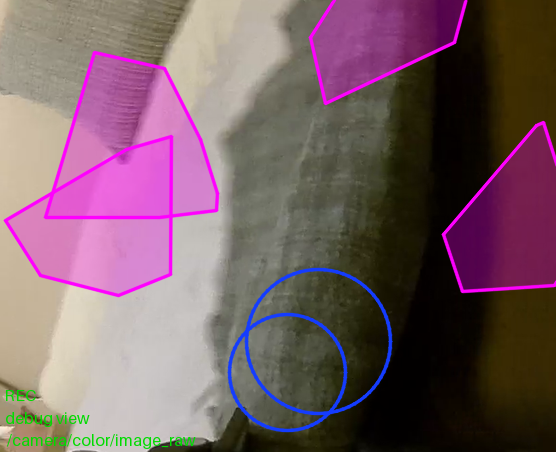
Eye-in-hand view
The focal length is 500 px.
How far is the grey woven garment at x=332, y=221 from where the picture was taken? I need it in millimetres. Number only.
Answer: 135
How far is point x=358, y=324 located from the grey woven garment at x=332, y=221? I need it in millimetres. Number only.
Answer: 29
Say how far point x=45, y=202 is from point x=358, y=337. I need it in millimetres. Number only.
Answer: 1056
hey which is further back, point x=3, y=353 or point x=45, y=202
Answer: point x=3, y=353
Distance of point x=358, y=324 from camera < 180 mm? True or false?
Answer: true
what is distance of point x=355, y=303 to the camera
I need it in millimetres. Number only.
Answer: 125
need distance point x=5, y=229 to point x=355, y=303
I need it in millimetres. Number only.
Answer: 1136
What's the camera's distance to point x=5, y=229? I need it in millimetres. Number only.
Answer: 1054
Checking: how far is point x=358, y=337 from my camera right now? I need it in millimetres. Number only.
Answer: 122
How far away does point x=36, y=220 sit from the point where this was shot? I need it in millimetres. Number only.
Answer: 1049
